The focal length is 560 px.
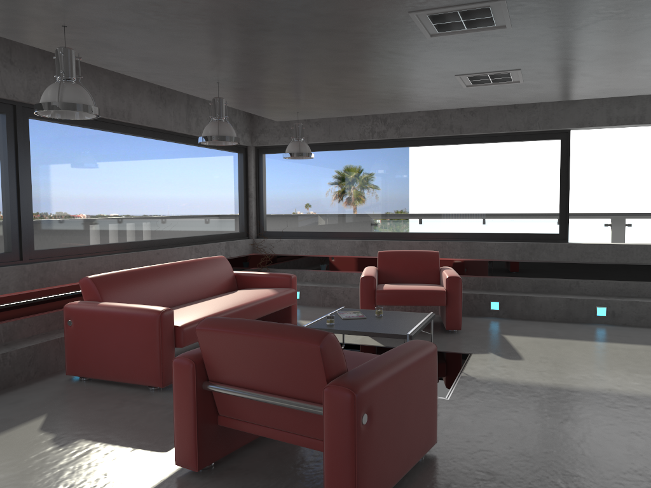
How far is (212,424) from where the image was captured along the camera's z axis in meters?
3.14

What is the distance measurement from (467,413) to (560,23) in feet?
8.86

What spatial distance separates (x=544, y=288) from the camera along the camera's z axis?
7553 mm

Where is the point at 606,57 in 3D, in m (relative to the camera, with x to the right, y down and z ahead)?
(2.24, -1.49, 4.49)

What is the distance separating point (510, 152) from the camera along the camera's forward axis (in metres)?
7.78

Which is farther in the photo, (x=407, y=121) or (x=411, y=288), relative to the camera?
(x=407, y=121)

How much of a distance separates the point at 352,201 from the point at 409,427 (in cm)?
592

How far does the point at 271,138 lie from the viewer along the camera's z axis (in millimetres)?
8907

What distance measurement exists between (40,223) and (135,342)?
1856mm

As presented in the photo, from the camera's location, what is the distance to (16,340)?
5073mm

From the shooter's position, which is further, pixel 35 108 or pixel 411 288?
pixel 411 288

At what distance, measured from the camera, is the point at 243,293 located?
6.34 m

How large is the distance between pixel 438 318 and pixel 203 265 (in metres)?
3.13

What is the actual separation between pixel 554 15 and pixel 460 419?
2.70 m

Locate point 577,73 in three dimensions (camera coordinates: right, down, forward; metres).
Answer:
(2.25, -1.52, 5.03)

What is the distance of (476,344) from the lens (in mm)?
5999

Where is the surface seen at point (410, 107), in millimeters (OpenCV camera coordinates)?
(1002, -1617, 6655)

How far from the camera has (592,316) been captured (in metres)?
7.01

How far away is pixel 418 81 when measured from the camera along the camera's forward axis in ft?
17.4

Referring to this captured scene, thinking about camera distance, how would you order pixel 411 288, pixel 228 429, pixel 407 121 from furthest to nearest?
pixel 407 121, pixel 411 288, pixel 228 429

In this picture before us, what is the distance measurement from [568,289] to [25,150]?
656 centimetres

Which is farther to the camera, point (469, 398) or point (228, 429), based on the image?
point (469, 398)

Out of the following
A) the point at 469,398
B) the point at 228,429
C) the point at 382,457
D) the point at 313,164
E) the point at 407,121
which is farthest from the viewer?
the point at 313,164
